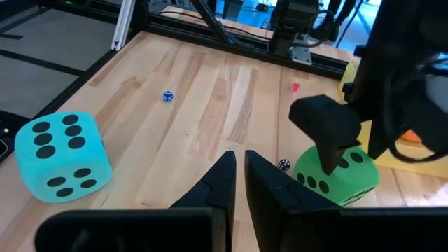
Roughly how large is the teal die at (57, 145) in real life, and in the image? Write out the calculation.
True span: about 10.5 cm
Edge pixels: (47, 115), (75, 199)
Apparent span = sqrt((75 - 47)^2 + (199 - 115)^2) = 89 px
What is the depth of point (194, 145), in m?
0.37
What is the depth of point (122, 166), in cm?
32.5
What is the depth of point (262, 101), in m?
0.47
